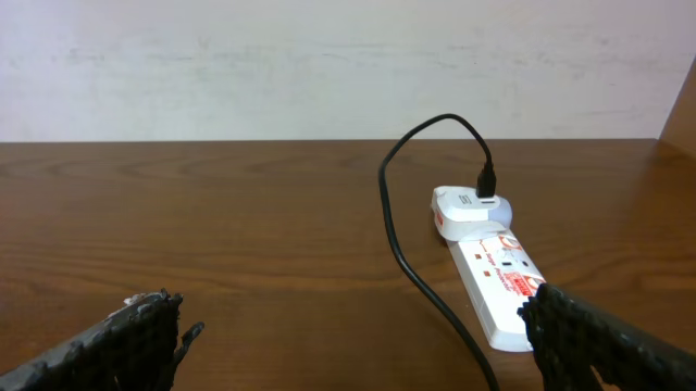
Do I correct left or right to get aligned with the white adapter at (501, 276)?
Right.

How far forward must the end effector still travel before its fingertips draw level with the white adapter at (501, 276)?
~175 mm.

